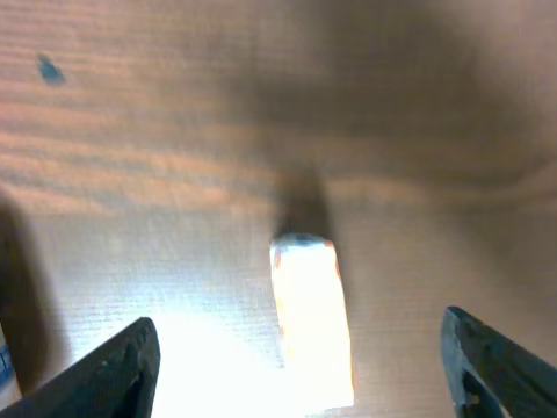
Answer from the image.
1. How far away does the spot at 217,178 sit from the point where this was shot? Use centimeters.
Maybe 21.7 cm.
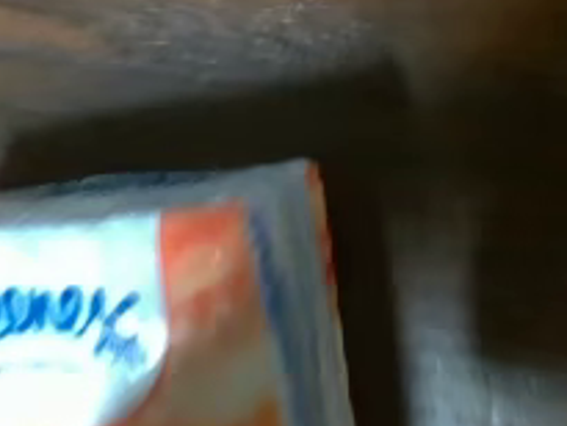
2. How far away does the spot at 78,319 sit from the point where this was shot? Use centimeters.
Maybe 9.6 cm.
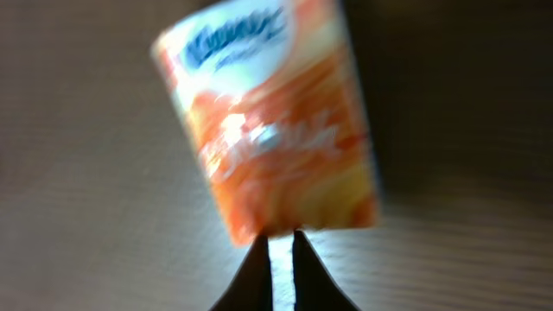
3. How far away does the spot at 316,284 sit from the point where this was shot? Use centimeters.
Maybe 6.3 cm.
